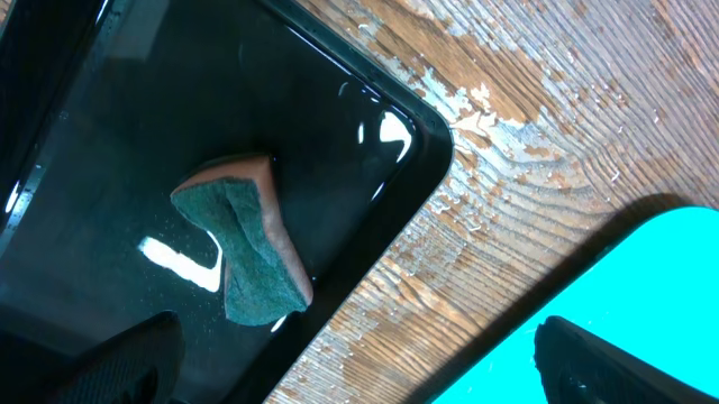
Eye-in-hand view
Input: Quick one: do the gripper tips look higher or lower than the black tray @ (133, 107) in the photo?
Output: lower
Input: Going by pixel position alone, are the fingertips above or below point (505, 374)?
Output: above
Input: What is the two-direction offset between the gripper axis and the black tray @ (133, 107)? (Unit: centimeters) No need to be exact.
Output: left by 12 cm, up by 3 cm
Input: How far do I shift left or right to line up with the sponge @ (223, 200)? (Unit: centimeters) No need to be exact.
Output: left by 7 cm
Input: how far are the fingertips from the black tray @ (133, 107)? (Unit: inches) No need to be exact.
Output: approximately 7 in
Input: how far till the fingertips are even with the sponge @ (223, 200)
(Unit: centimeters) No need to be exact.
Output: approximately 9 cm
